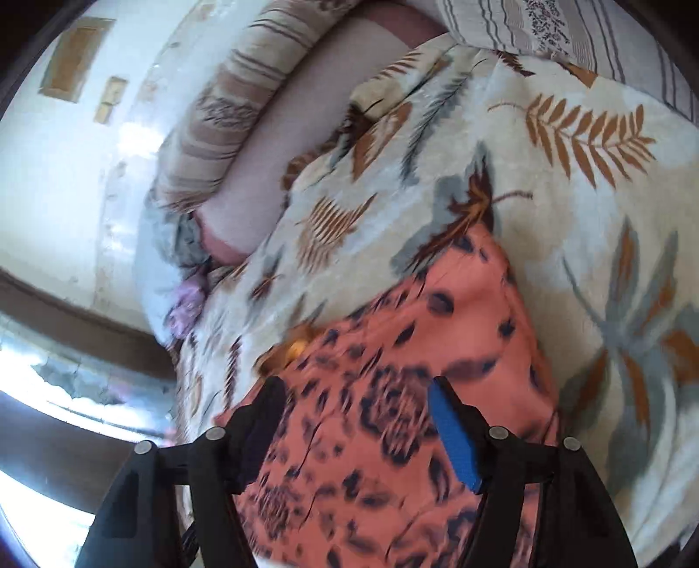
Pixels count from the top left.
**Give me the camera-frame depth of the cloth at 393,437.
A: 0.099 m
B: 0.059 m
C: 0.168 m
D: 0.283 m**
C

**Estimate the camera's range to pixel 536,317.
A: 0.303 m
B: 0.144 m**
B

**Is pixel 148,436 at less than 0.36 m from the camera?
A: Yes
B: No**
B

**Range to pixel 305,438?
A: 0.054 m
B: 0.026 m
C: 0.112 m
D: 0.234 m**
D

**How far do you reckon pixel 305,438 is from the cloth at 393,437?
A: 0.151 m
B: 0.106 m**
B

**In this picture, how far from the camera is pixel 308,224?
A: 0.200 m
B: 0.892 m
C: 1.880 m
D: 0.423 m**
D

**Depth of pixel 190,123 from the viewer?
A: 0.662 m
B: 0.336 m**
B

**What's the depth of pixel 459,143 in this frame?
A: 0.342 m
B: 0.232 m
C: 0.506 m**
B

